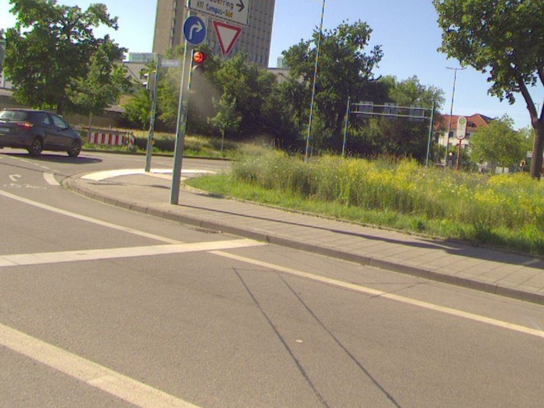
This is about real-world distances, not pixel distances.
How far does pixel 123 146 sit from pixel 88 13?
1120 inches

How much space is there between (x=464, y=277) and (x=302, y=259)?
240cm

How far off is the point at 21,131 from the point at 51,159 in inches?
54.7

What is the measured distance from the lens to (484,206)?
13.7 m

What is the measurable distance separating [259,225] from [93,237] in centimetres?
345

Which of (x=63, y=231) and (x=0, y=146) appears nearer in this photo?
(x=63, y=231)

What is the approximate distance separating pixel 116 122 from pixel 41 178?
6028 centimetres

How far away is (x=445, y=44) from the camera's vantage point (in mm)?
26614

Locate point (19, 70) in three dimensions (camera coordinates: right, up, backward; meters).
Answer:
(-20.41, 10.59, -53.58)

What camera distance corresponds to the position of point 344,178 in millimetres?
15584

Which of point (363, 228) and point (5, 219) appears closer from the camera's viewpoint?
point (5, 219)

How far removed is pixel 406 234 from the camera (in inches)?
493

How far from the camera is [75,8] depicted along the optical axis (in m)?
58.3

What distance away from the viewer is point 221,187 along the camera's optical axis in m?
16.4

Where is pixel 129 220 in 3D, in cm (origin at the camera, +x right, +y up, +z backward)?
(-250, -27, -1166)

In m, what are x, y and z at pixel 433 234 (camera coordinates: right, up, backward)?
(3.20, -0.58, -12.34)

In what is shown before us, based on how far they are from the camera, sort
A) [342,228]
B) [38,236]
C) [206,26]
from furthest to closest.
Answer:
1. [206,26]
2. [342,228]
3. [38,236]

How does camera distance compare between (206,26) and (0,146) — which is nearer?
(206,26)

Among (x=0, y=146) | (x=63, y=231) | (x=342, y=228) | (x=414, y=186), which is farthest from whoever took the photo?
(x=0, y=146)

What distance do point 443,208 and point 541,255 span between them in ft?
10.9

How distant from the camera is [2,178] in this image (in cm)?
1621

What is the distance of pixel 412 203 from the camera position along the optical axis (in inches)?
571

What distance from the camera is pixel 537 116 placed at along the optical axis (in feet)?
87.7
